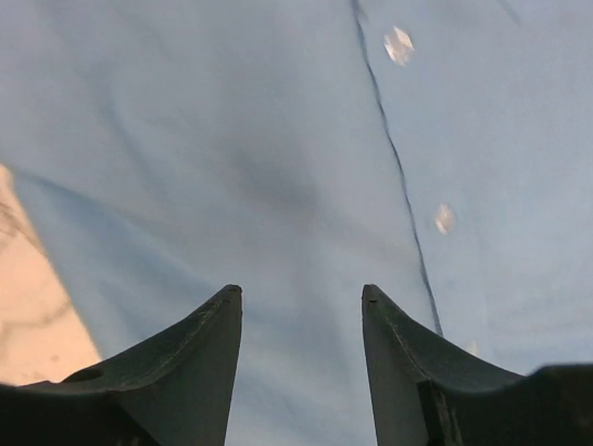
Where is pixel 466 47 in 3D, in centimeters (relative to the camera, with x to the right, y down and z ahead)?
(7.7, -7.9, 19.0)

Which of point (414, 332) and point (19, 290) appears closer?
point (414, 332)

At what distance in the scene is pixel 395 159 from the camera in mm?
206

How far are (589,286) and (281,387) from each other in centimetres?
19.2

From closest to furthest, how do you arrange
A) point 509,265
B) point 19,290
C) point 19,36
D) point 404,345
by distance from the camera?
point 404,345
point 19,36
point 19,290
point 509,265

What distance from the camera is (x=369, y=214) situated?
8.36 inches

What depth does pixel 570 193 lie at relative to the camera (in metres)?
0.22

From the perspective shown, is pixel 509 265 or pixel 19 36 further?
pixel 509 265

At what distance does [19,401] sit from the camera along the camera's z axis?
4.3 cm

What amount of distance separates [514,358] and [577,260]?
0.07 metres

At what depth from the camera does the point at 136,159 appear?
0.654 ft

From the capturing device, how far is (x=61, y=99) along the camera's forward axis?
7.47 inches

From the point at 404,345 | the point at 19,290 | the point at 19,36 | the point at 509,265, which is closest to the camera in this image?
the point at 404,345

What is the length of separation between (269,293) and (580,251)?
178 millimetres

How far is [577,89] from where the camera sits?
196mm

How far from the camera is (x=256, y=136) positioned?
0.19 m

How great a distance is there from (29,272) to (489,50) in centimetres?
23.9

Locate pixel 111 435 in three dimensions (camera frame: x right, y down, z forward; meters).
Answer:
(-0.025, 0.029, 0.058)

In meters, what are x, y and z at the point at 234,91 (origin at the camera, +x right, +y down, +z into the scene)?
(-0.026, -0.055, 0.182)

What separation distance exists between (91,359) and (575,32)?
28.3cm

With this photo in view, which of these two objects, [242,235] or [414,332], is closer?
[414,332]

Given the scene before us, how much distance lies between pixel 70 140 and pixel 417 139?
159mm

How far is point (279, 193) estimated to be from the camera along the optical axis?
200 millimetres
